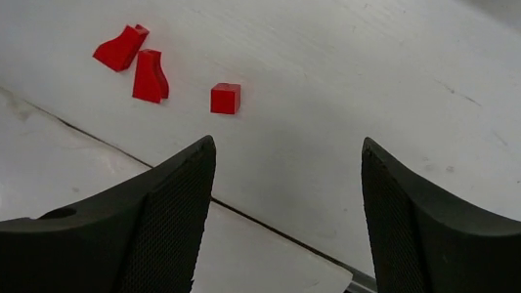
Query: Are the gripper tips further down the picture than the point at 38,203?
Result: No.
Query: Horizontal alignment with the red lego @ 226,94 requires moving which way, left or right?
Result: Left!
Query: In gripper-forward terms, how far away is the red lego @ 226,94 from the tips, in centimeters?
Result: Approximately 8.0 cm.
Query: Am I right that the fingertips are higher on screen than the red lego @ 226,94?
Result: No.
